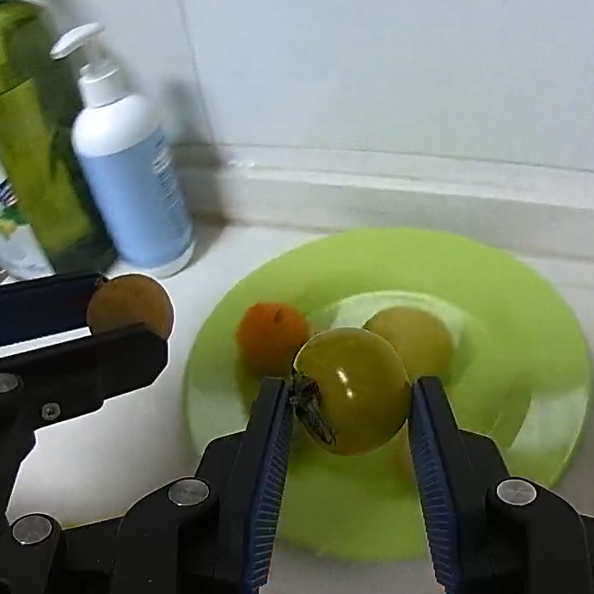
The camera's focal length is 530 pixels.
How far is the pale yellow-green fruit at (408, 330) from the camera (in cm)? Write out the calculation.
Real span ≈ 4.5 cm
Opposite edges: (387, 307), (448, 372)
Apparent span = √((448 − 387)² + (372 − 307)²) = 89 px
Depth = focal length × real span / apparent span = 530 × 4.5 / 89 = 26.8 cm
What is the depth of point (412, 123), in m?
0.340
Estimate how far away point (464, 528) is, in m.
0.072
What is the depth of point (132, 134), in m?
0.304
